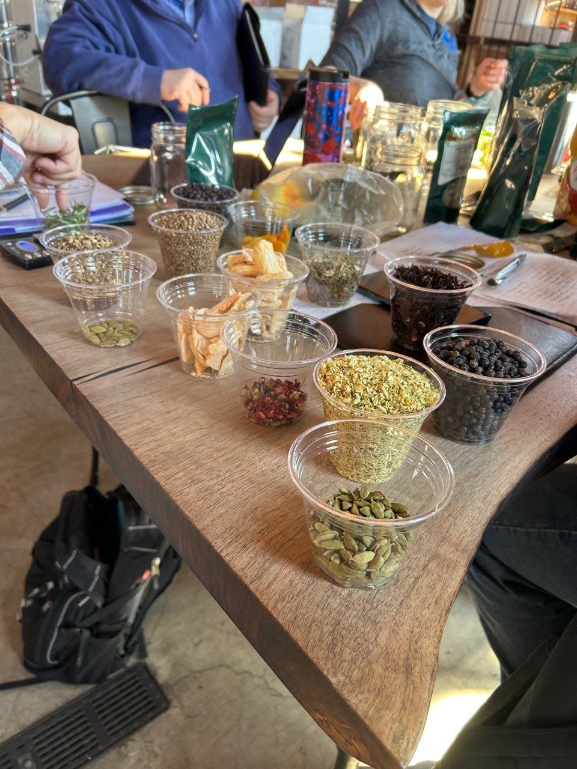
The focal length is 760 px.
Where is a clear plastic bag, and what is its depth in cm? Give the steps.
Location: (336, 195)
Edges: (261, 183), (401, 208)
Size in pixels = √((401 - 261)² + (208 - 183)²) = 142 px
Physical size ≈ 17.4 cm
Depth = focal length × physical size / size in pixels = 760 × 17.4 / 142 = 93.1 cm
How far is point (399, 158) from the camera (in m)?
0.974
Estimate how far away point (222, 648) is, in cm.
97.5
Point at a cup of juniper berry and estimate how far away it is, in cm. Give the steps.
Location: (480, 378)
Edges: (460, 441), (494, 328)
Size in pixels = √((494 - 460)² + (441 - 328)²) = 118 px
Physical size ≈ 9.5 cm
Depth = focal length × physical size / size in pixels = 760 × 9.5 / 118 = 61.2 cm
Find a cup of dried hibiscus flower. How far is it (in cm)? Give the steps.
Location: (276, 360)
Edges: (267, 425), (282, 310)
Size in pixels = √((282 - 267)² + (425 - 310)²) = 116 px
Physical size ≈ 9.7 cm
Depth = focal length × physical size / size in pixels = 760 × 9.7 / 116 = 63.6 cm
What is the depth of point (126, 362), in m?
0.683
